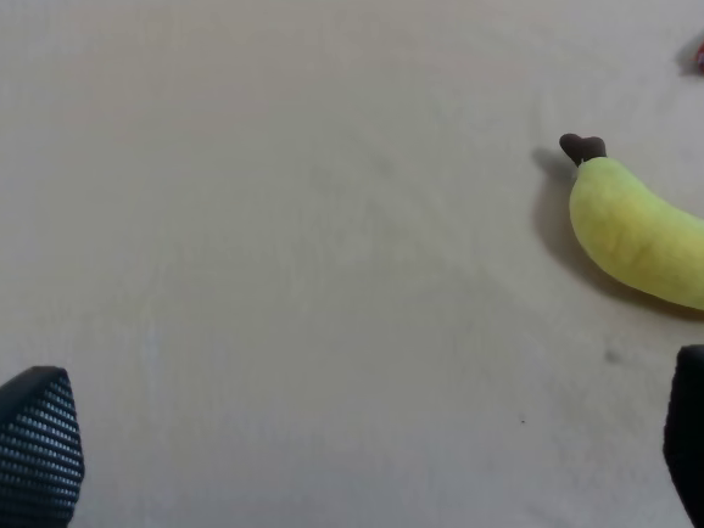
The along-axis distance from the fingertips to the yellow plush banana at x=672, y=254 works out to 25.1cm.
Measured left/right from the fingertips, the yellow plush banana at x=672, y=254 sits 16.7cm right.
